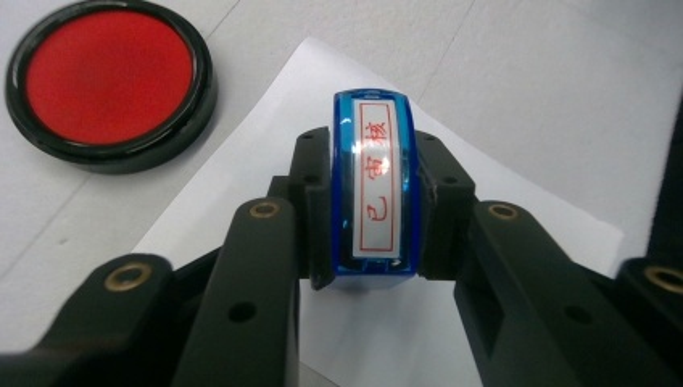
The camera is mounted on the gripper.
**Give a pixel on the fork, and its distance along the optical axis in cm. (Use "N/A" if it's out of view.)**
N/A

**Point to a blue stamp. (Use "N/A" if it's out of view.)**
374,194

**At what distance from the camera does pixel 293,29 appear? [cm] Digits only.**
15.2

